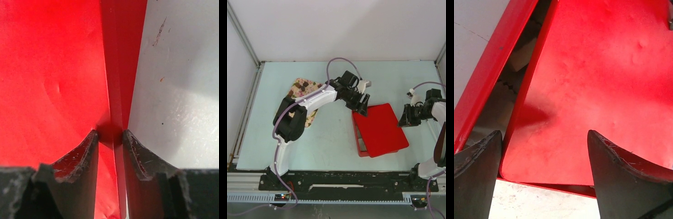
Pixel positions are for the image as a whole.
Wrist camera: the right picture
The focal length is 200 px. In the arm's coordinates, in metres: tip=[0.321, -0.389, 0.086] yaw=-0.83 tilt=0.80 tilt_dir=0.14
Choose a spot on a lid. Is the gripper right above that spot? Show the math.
Lid: at (608, 82)
Going straight down, the gripper lands at: (543, 132)
Gap right in the picture ≈ 0.067 m
Gap up in the picture ≈ 0.035 m
Picture right, in the arm's axes = (cos(yaw), sin(yaw)) = (cos(-0.83), sin(-0.83)) = (0.675, -0.738)
Picture up, in the arm's axes = (-sin(yaw), cos(yaw)) = (0.738, 0.675)
Move = gap right × picture right + gap up × picture up = 0.067 × (0.675, -0.738) + 0.035 × (0.738, 0.675) = (0.071, -0.026) m
Goal = tip + move = (0.321, -0.389) + (0.071, -0.026) = (0.392, -0.415) m
Length of the move = √(0.071² + (-0.026)²) = 0.076 m
Lined up (within 0.02 m)? 0.076 ≥ 0.02, so no
